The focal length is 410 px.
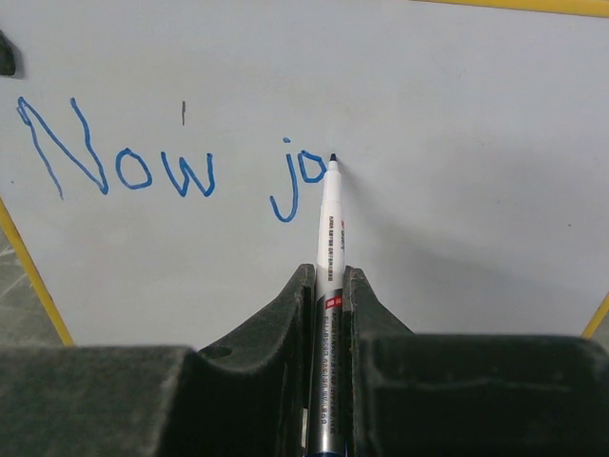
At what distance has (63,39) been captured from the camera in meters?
0.174

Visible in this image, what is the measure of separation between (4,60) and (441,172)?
0.626 feet

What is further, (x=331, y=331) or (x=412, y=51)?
(x=412, y=51)

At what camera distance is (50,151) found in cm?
20.6

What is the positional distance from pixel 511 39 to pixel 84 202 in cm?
21.4

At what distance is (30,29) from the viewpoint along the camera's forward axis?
0.173 metres

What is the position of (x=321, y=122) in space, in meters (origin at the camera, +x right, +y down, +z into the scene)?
(0.008, -0.047, 0.184)

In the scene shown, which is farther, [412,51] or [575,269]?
[575,269]

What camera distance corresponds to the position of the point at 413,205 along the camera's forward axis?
0.675 feet

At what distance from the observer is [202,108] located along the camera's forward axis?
0.186m

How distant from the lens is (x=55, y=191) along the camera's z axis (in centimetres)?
22.0

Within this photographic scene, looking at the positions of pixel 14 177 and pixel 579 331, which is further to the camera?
pixel 579 331

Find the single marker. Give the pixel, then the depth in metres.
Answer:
[329, 224], 0.154 metres

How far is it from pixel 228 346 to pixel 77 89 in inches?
6.09

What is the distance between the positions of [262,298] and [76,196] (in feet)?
0.365

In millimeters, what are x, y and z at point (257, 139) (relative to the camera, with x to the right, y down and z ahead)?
(-21, -41, 192)

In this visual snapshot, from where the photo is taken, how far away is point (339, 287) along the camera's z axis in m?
0.134

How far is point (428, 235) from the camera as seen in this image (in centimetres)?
21.6
